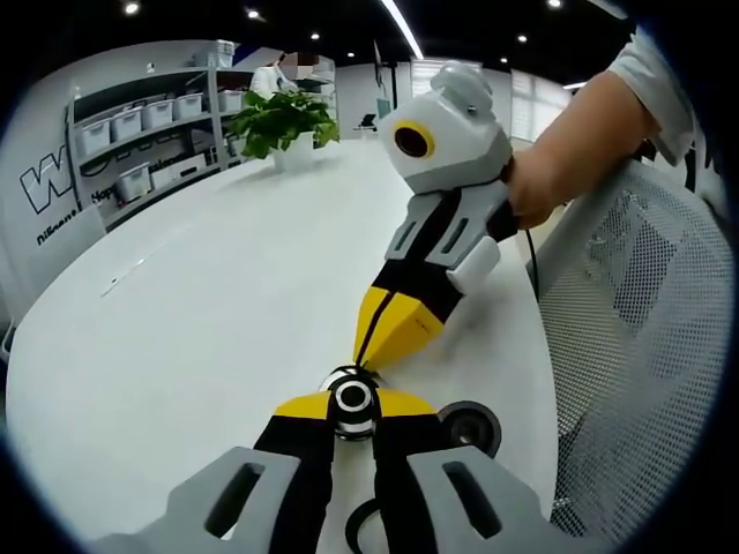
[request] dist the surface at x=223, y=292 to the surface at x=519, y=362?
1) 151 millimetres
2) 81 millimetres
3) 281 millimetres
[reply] 3
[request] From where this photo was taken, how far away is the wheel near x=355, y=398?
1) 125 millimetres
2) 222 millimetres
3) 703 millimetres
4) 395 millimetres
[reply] 1
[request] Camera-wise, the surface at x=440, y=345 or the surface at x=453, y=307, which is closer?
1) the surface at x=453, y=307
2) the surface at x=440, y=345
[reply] 1
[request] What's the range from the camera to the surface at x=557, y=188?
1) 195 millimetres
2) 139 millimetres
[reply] 2
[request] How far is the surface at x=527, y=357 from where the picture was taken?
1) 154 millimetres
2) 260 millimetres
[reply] 1
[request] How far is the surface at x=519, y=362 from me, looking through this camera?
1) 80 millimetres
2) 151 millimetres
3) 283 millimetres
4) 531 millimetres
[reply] 2
